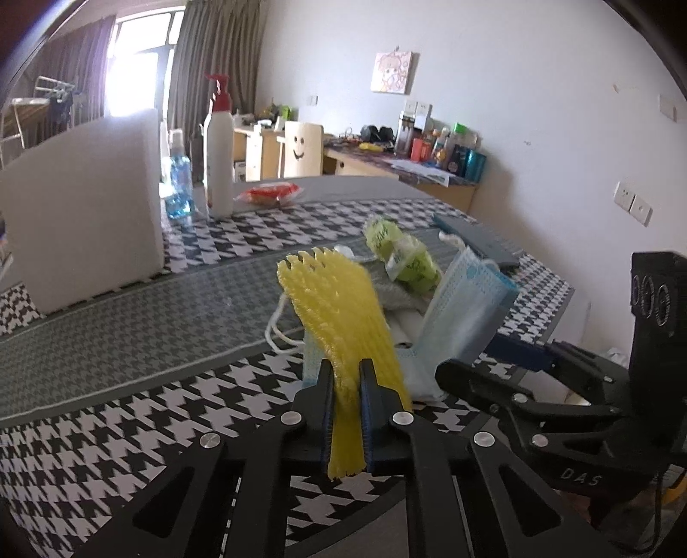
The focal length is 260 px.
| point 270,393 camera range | 5.8 in |
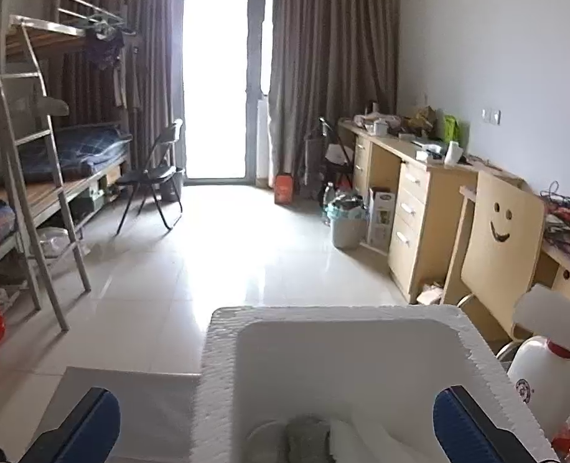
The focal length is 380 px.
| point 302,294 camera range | 80.5 in |
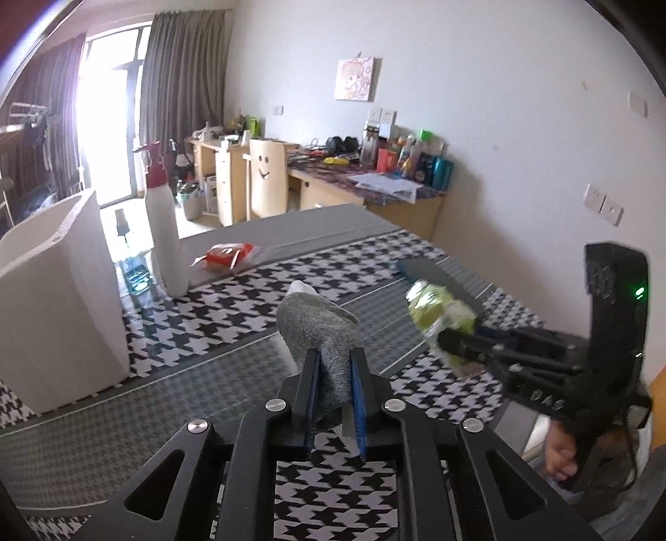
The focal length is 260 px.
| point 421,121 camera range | 39.9 in |
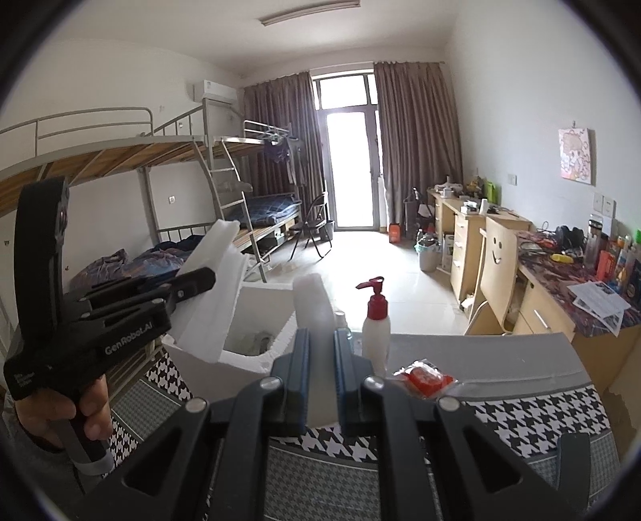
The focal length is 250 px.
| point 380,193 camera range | 143.0 in |
